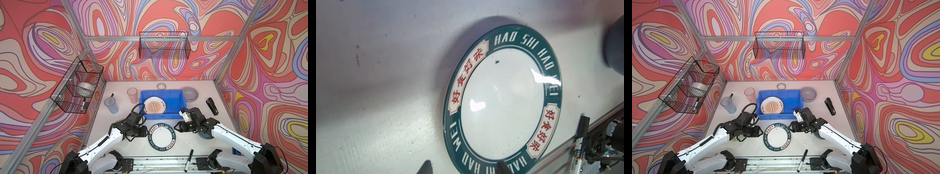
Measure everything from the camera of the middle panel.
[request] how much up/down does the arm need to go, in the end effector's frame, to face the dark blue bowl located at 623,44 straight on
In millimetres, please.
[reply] Up 16 mm
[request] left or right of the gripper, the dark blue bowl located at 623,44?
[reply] Right
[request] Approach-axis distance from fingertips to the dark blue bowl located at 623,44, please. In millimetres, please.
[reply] 228 mm
